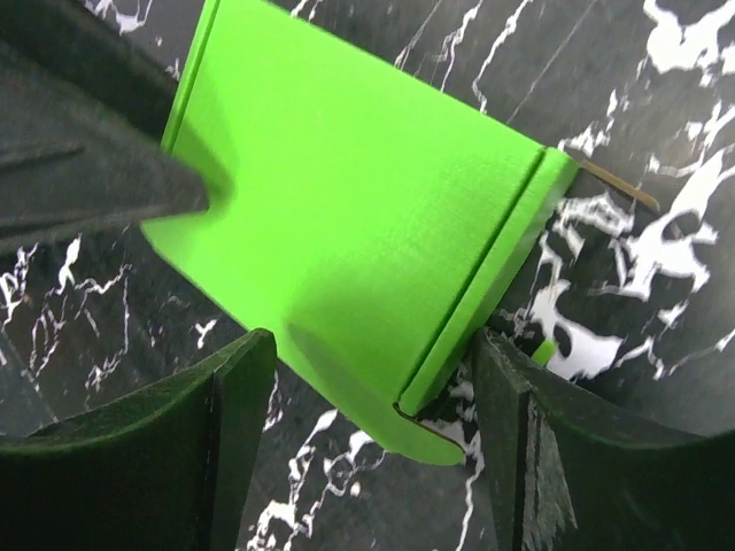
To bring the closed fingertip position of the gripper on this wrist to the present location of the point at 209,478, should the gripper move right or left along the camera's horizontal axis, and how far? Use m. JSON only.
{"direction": "left", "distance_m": 0.031}

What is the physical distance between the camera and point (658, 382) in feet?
0.416

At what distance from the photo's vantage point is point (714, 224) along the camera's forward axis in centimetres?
11.8

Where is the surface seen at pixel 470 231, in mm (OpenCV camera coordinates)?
(26, -11, 125)

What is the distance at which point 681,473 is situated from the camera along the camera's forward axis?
1.75 inches

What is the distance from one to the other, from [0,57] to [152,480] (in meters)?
0.113

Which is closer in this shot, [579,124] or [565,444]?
[565,444]

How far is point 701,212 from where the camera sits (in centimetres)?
11.9

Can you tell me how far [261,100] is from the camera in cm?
15.5

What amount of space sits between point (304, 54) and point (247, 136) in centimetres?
3.1

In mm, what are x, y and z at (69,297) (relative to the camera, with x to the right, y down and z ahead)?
(-157, 12, 270)

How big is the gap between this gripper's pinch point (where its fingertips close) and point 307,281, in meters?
0.026

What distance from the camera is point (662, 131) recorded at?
12.2 cm

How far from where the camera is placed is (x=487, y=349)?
122mm

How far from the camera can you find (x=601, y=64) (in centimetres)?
12.8

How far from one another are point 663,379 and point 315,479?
0.422 ft

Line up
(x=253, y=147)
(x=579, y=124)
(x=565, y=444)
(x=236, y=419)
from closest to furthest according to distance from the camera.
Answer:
(x=565, y=444), (x=236, y=419), (x=579, y=124), (x=253, y=147)

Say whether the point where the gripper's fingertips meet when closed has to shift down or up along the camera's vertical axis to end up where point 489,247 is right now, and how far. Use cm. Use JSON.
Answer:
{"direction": "up", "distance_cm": 2.6}

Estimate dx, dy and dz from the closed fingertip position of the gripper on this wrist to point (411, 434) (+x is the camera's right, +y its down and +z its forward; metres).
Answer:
(0.013, 0.029, 0.002)

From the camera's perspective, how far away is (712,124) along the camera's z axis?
11.6cm

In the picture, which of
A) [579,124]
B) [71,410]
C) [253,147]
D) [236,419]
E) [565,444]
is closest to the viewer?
[565,444]

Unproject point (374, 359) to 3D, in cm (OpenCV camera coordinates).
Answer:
(0.2, 2.4, 14.2)

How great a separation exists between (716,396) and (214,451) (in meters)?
0.120

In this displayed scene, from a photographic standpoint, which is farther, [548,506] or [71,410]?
[71,410]

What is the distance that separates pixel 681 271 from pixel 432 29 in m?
0.101

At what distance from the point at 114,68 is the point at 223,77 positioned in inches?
1.82

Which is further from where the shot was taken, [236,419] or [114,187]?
[114,187]
